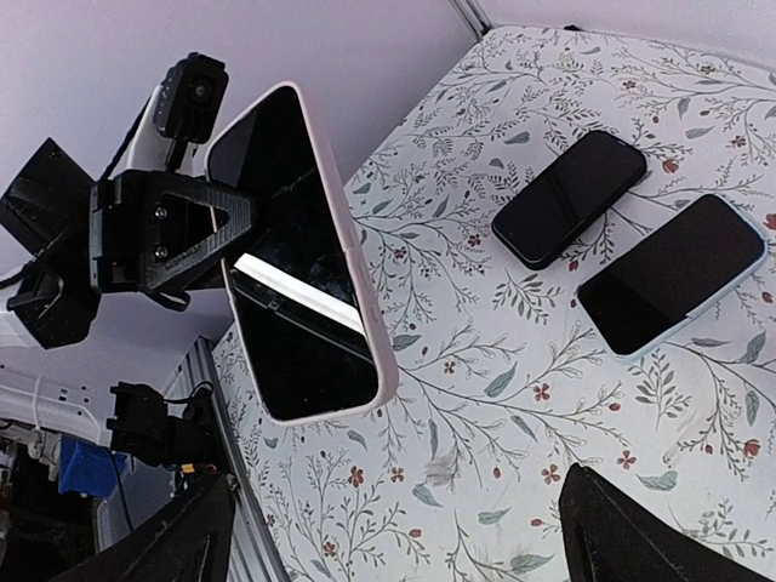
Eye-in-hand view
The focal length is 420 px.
Only counting the approach direction, the phone at pixel (597, 170) is forward of the fingertip plane by 28 cm.
Relative to the jaws, the side-to-side position of the phone at pixel (597, 170) is 18 cm to the right.
To aim directly at the phone at pixel (597, 170), the end effector must shift, in its own camera frame, up.
